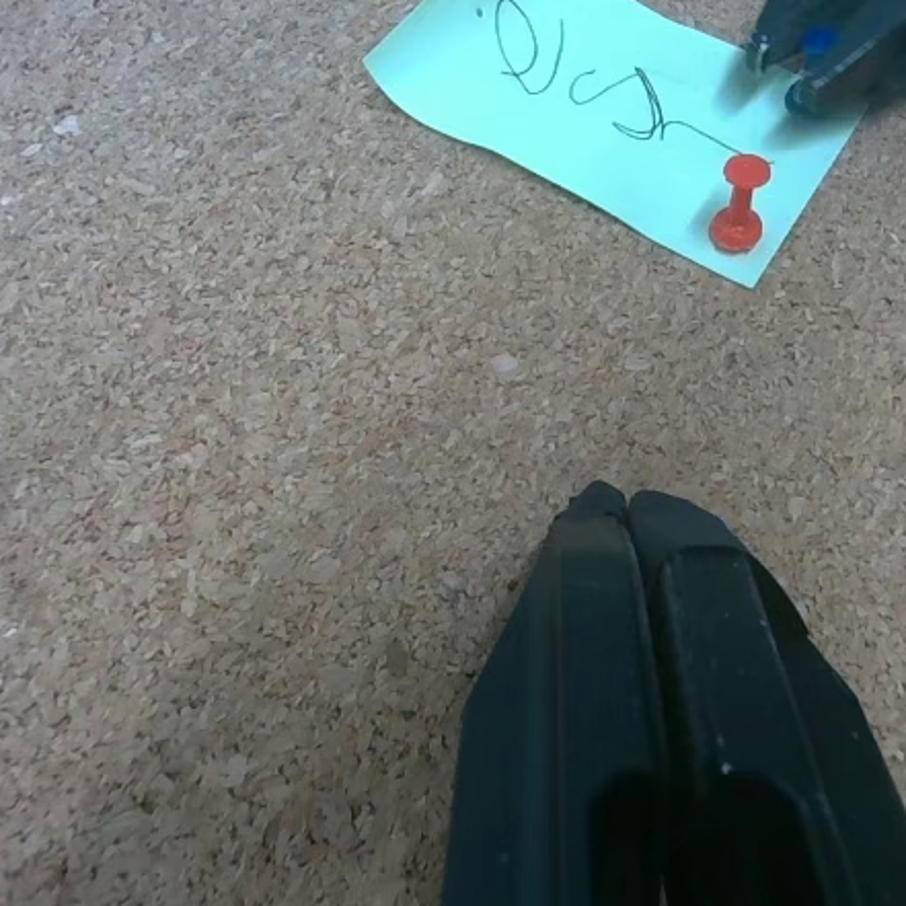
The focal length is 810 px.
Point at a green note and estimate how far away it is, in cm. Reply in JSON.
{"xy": [526, 60], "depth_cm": 14.5}
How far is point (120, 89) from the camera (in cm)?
13.6
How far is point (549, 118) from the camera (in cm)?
13.9
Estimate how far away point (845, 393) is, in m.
0.117
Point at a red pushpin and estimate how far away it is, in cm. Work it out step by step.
Location: (736, 229)
Edge pixels: (732, 250), (746, 155)
Apparent size = √((746 − 732)² + (250 − 155)²) = 96 px
True size ≈ 1.5 cm
Depth = focal length × true size / apparent size = 810 × 1.5 / 96 = 12.7 cm
